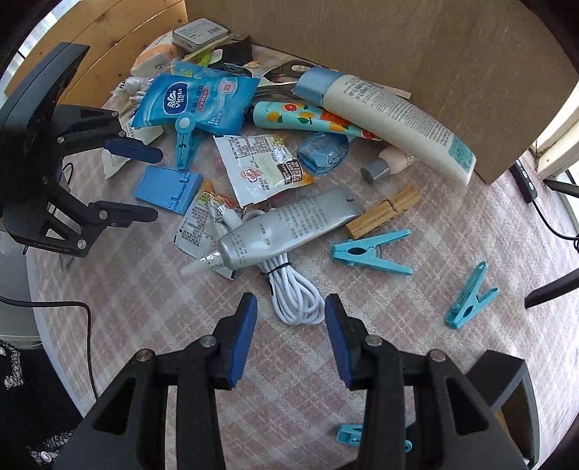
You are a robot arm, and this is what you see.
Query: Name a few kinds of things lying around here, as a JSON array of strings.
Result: ["clothespins", "squeeze tubes", "small packets"]
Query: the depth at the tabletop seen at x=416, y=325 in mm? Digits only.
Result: 125
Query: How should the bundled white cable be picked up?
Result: Grip the whole bundle gently, without pulling loops.
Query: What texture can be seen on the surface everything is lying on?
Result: It has a fine, streaky wood-grain look.
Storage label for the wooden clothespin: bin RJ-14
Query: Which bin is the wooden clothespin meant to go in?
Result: The wooden clothespin goes in bin RJ-14.
